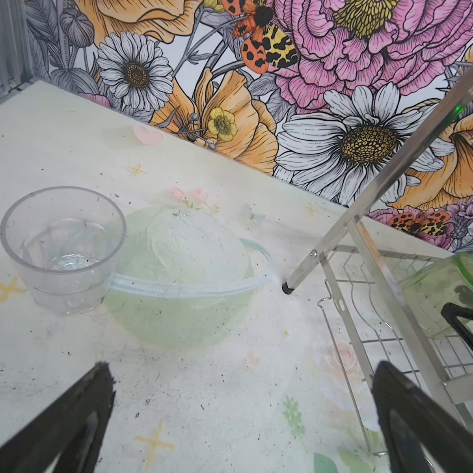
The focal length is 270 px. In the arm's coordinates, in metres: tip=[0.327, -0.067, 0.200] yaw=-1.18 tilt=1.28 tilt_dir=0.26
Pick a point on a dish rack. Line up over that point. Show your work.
Dish rack: at (358, 237)
Where the gripper would land: (151, 457)
Offset right in the image ≈ 0.144 m
Offset up in the image ≈ 0.149 m
Image right, in the arm's axes = (cos(yaw), sin(yaw)) = (cos(-1.18), sin(-1.18)) = (0.381, -0.925)
Image up, in the arm's axes = (-sin(yaw), cos(yaw)) = (0.925, 0.381)
Move = offset right × image right + offset up × image up = 0.144 × (0.381, -0.925) + 0.149 × (0.925, 0.381) = (0.193, -0.076) m
Target = tip + move = (0.327, -0.067) + (0.193, -0.076) = (0.520, -0.143) m
Length of the move = √(0.193² + (-0.076)²) = 0.207 m
Lined up to begin with (within 0.02 m)? 0.207 ≥ 0.02, so no
